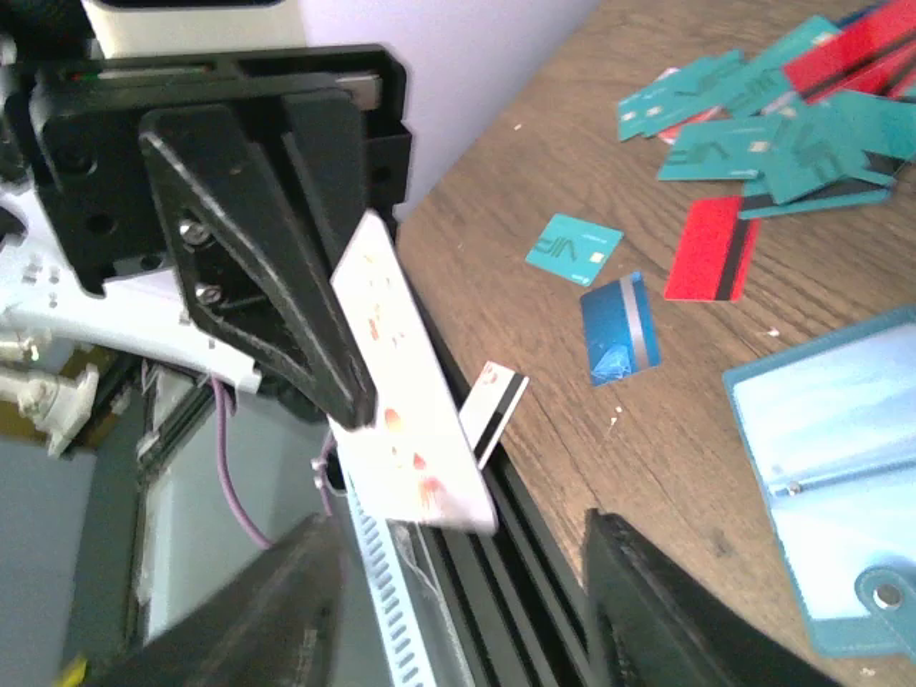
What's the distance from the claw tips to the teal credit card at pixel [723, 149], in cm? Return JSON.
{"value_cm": 43.0}
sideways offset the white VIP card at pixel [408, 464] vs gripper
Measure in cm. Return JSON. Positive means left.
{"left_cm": 1.1}
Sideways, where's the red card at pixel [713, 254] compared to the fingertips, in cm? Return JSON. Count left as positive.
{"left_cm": -17.9}
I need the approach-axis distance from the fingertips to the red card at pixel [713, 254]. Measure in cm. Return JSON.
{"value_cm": 31.7}
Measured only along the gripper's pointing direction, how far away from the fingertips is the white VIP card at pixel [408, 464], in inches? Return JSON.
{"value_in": 0.8}
